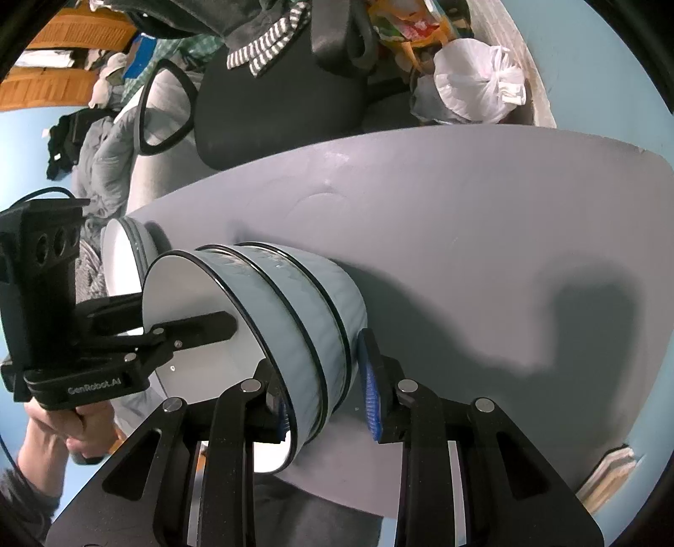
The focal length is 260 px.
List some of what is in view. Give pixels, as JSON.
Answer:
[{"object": "striped cloth", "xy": [270, 49]}]

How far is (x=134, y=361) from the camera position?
3.66 inches

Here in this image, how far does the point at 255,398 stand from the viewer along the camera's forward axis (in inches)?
2.77

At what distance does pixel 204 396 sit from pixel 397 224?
162mm

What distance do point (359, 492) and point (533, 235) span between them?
290 millimetres

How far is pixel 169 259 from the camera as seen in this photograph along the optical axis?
11.1 cm

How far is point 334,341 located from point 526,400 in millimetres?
142

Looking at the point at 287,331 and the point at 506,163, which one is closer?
the point at 287,331

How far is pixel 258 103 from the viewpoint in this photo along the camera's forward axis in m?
0.43

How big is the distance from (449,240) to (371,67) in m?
0.32

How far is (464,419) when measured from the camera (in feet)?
0.20

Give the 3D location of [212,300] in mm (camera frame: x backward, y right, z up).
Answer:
(-151, -71, -17)

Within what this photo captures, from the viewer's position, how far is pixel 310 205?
0.17 meters

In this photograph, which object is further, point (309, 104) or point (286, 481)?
point (309, 104)

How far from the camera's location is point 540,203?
0.333 feet

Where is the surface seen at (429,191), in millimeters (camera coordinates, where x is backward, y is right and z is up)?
(-133, 57, 46)

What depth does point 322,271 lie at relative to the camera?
13.2 cm
